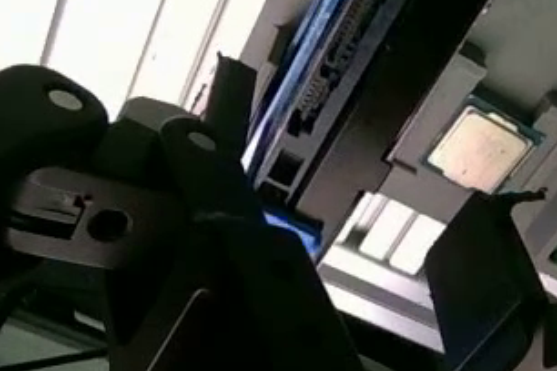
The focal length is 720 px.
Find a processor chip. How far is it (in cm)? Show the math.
Pixel: (481, 144)
Opposite edges: (455, 182), (505, 119)
Size in the image = sqrt((505 - 455)^2 + (182 - 119)^2) = 80 px
Physical size: about 3.3 cm
Depth = focal length * physical size / size in the image = 720 * 3.3 / 80 = 29.7 cm
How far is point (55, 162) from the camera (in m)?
0.10
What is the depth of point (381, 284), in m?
0.36
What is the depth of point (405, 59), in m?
0.14
